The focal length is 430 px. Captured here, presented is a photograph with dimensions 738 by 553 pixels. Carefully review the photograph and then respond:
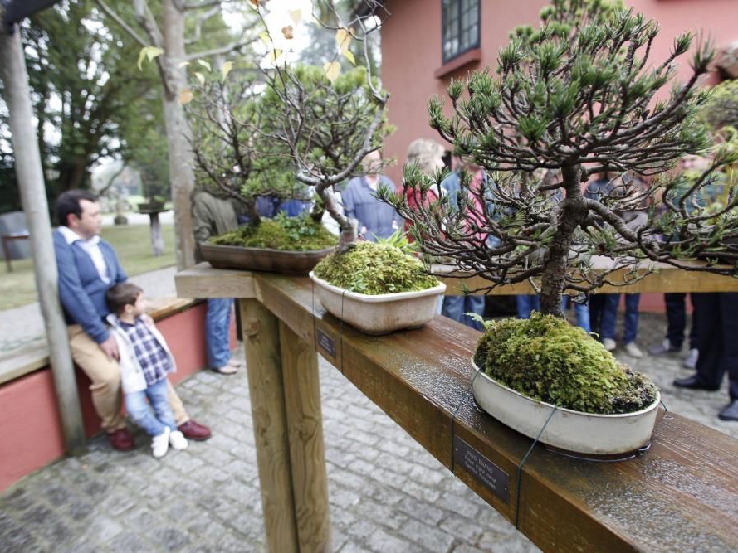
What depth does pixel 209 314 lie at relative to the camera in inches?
192

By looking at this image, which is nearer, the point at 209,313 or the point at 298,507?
the point at 298,507

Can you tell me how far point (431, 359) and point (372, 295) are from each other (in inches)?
9.9

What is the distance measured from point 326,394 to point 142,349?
5.94ft

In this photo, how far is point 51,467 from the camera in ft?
11.5

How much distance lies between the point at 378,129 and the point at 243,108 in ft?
4.16

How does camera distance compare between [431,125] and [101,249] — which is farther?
[101,249]

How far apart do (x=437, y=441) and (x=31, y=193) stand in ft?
12.5

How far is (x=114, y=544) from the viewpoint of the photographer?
2.74m

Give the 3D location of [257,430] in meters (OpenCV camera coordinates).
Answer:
(-0.61, 0.85, 2.41)

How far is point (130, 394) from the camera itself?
11.8 ft

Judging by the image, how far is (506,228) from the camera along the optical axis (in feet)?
3.39

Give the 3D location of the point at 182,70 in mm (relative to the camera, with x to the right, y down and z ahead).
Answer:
(-1630, -1798, 3809)

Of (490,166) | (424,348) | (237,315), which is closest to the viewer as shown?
(490,166)

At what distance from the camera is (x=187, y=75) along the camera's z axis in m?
3.05

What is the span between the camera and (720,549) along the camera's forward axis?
2.05 ft

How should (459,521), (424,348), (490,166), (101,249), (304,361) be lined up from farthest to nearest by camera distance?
1. (101,249)
2. (459,521)
3. (304,361)
4. (424,348)
5. (490,166)

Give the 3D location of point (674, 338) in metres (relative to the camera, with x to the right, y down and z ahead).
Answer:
(3.71, 0.76, 5.24)

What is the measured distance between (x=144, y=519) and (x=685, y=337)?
19.9 feet

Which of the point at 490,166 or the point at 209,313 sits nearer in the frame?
the point at 490,166

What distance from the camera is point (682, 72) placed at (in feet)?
16.0

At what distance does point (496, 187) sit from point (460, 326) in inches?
24.6

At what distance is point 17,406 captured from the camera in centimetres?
331
